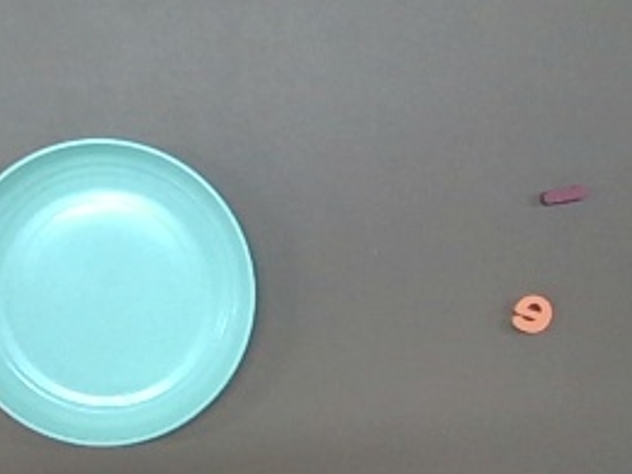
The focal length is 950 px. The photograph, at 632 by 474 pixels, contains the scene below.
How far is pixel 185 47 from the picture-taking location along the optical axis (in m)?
0.622

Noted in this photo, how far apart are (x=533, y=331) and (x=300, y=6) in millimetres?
266

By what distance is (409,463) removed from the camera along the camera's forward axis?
64.5cm

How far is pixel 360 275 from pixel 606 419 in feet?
0.652

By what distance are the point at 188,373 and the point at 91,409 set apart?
69 mm

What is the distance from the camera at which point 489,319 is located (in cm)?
65.0

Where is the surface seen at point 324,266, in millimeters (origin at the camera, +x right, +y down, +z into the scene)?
(5, 21, 636)

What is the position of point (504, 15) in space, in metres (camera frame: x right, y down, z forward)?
(0.120, -0.141, 0.647)

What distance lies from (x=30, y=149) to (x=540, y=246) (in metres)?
0.345

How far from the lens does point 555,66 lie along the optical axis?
652mm

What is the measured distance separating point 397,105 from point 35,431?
12.77 inches

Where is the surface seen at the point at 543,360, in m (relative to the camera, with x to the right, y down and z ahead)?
(0.154, 0.086, 0.656)

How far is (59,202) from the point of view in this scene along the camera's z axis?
0.606 meters

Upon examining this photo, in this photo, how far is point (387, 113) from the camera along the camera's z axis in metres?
0.639

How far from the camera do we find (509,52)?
0.648 metres

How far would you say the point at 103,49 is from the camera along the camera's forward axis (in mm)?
615

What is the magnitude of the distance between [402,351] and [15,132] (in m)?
0.294

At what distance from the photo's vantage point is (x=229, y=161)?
0.626m
